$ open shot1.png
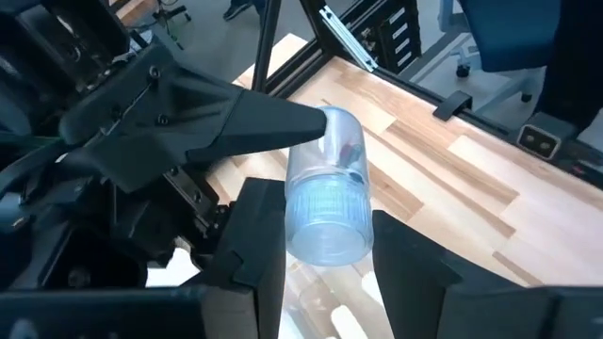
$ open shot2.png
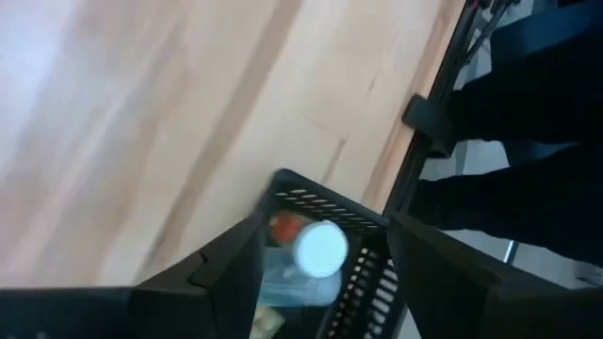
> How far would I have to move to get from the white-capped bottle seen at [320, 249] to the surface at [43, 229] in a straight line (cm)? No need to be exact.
approximately 15 centimeters
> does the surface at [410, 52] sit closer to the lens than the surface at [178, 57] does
no
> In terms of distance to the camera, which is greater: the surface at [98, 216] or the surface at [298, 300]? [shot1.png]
the surface at [298, 300]
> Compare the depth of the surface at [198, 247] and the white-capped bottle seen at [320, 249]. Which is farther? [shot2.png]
the surface at [198, 247]
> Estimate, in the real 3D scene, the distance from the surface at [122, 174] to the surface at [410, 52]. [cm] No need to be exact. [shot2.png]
approximately 23 centimeters
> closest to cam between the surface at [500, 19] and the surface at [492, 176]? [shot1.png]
the surface at [492, 176]
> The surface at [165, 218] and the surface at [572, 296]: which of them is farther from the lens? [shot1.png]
the surface at [165, 218]
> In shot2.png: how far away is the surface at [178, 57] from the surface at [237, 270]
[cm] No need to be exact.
approximately 16 centimeters
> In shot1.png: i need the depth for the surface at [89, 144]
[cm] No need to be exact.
approximately 10 centimeters
